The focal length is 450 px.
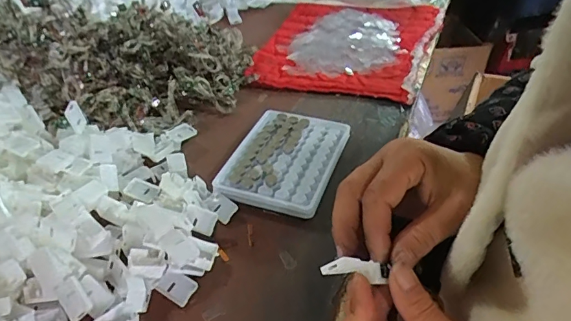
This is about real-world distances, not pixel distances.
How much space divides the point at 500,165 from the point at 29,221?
0.309 meters

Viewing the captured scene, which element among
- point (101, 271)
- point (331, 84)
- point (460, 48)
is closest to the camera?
point (101, 271)

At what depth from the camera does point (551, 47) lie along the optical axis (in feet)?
0.672

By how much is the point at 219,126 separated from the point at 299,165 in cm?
13.0

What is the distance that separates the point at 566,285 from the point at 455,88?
4.806ft

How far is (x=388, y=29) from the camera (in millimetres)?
667

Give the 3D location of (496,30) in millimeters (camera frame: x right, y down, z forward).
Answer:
(738, -457, 1571)

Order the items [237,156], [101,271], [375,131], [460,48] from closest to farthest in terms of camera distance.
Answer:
[101,271]
[237,156]
[375,131]
[460,48]

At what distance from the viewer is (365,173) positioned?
30.3cm

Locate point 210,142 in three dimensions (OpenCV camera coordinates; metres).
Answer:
(-0.080, -0.019, 0.478)

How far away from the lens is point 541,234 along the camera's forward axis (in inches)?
8.13

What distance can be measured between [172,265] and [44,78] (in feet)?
0.857

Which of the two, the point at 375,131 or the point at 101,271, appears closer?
the point at 101,271

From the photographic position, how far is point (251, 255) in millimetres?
358

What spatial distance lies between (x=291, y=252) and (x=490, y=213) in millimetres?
163

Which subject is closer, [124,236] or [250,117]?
[124,236]

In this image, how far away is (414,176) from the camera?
0.943 feet

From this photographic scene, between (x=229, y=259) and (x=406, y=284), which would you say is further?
(x=229, y=259)

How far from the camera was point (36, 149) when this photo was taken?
386 mm

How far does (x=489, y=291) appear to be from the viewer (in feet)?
0.912

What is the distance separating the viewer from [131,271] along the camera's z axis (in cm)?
32.0

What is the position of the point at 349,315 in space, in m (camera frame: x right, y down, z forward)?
(0.037, 0.089, 0.257)

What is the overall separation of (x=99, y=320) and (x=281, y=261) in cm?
13.5
